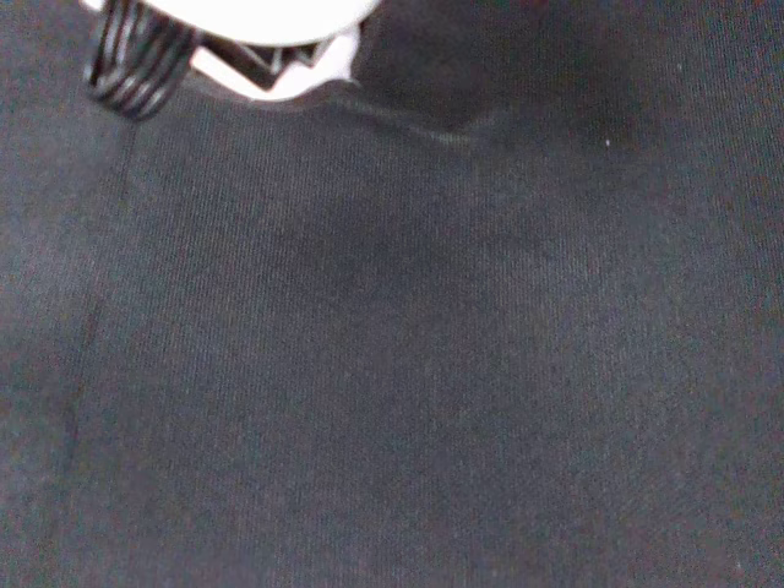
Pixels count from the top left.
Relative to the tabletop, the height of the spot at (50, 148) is 0 millimeters.
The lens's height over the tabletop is 128 millimeters.
